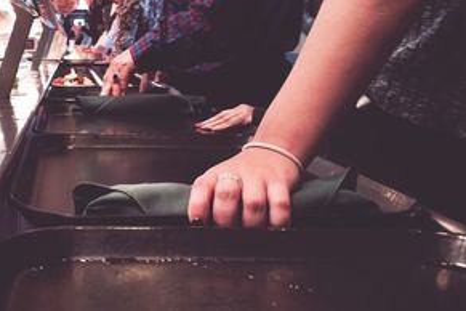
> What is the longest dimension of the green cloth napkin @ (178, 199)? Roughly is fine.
11 inches.
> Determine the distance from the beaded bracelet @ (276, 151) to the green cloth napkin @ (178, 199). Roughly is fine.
5 inches.
